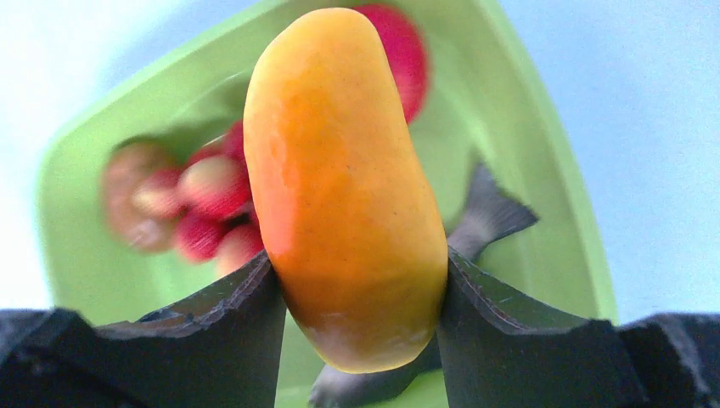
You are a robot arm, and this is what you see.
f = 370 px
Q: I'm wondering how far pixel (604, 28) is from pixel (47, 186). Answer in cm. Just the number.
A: 40.9
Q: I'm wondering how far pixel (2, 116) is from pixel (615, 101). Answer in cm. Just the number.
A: 57.6
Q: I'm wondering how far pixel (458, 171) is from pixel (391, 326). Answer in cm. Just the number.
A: 17.3
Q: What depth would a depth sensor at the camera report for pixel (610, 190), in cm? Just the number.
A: 23.4
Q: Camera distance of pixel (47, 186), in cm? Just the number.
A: 27.3
